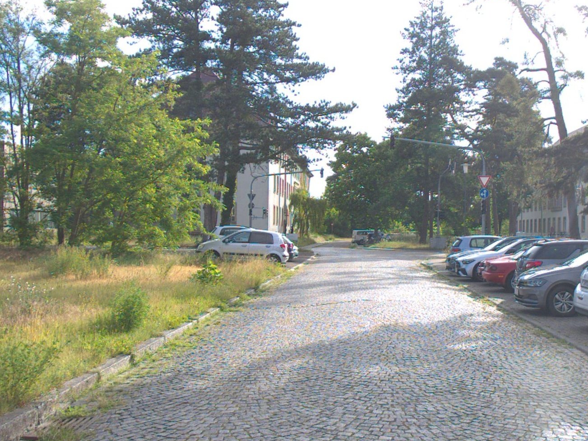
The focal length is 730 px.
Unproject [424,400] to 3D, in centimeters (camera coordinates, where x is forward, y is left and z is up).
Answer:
(677, -123, -161)

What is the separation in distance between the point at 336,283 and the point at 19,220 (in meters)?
12.5

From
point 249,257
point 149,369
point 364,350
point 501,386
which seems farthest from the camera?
point 249,257

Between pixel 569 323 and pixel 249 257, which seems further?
pixel 249 257

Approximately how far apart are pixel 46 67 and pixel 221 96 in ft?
67.7

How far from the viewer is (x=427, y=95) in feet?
227

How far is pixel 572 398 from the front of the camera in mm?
7068

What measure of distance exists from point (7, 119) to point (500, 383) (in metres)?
27.1

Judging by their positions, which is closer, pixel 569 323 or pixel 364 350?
pixel 364 350

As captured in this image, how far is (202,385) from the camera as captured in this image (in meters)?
7.62

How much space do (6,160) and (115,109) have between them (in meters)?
5.72

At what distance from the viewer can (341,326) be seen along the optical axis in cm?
1189

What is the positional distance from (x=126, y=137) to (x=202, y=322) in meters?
17.1

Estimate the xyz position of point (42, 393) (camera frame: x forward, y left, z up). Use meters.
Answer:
(6.74, 2.25, -1.49)

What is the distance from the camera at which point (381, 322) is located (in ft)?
40.8

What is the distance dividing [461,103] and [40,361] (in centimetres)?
7126

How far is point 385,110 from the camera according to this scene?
7492 centimetres

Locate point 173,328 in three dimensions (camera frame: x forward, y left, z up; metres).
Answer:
(11.23, 1.83, -1.57)

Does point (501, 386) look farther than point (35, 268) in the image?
No

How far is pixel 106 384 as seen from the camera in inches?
309

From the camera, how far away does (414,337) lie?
10597 millimetres

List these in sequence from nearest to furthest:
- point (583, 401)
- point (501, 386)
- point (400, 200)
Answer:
point (583, 401)
point (501, 386)
point (400, 200)

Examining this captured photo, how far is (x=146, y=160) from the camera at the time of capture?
92.3ft
